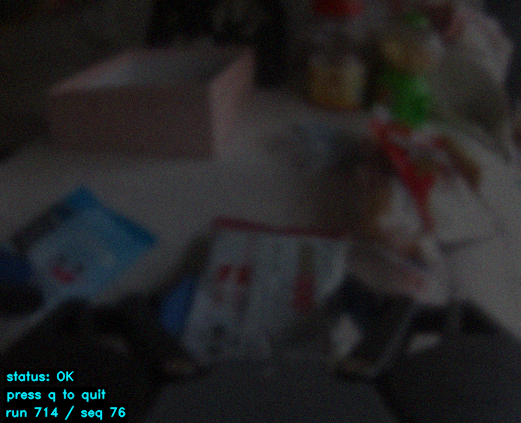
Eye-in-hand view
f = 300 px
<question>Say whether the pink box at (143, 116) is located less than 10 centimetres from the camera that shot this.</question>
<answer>No.</answer>
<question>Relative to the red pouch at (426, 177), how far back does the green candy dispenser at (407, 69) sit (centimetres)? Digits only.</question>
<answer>12</answer>
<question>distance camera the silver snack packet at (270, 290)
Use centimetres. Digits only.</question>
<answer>12</answer>
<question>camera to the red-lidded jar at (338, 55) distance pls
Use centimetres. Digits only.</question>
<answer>34</answer>
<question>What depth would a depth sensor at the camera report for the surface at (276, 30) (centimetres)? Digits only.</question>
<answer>39</answer>
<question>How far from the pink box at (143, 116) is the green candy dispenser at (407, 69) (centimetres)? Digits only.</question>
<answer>31</answer>
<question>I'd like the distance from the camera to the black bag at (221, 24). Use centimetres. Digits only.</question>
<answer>40</answer>
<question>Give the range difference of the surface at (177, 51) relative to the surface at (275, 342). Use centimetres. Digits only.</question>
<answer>27</answer>
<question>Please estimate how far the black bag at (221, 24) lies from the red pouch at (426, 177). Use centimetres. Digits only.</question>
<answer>38</answer>
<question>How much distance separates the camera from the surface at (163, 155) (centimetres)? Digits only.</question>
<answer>27</answer>
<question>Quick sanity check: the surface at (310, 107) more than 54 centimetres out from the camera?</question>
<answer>No.</answer>
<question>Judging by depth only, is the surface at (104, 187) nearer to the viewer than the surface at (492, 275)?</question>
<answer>No.</answer>
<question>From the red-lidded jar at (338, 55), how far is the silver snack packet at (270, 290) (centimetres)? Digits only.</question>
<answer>33</answer>
